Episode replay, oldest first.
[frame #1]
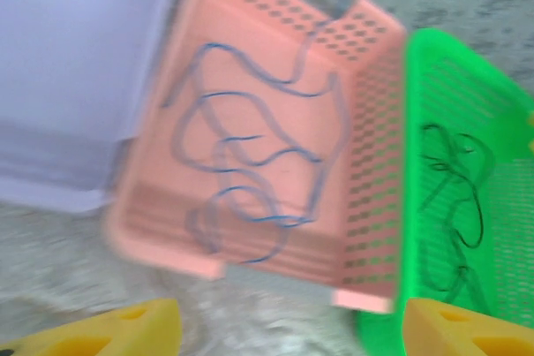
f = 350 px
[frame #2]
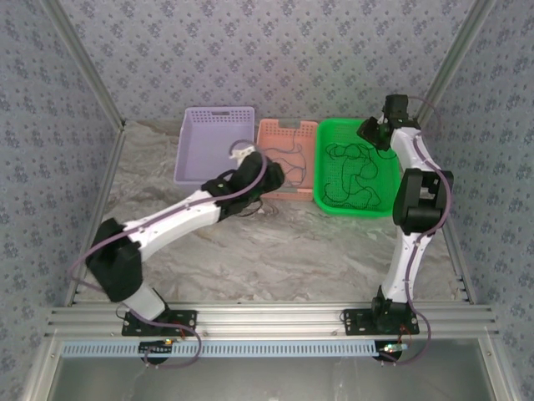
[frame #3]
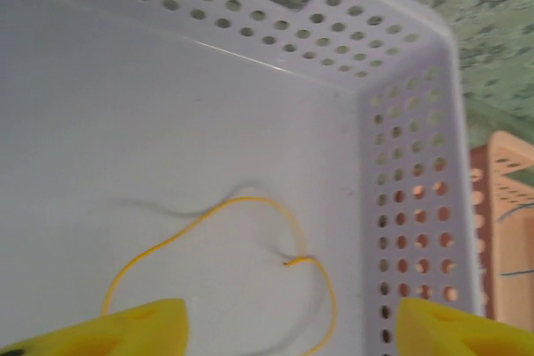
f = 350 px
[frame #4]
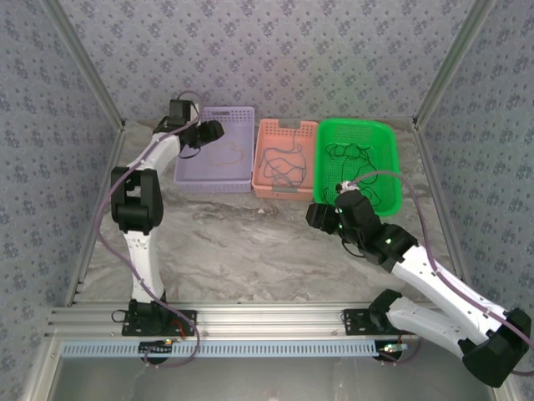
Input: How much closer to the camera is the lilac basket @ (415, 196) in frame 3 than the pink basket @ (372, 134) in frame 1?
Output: 13.2 cm
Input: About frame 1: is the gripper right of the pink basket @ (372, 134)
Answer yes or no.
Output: no
